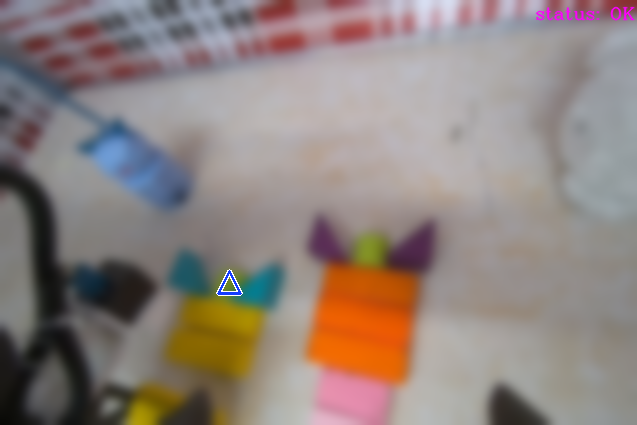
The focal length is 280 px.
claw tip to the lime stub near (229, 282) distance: 240 mm
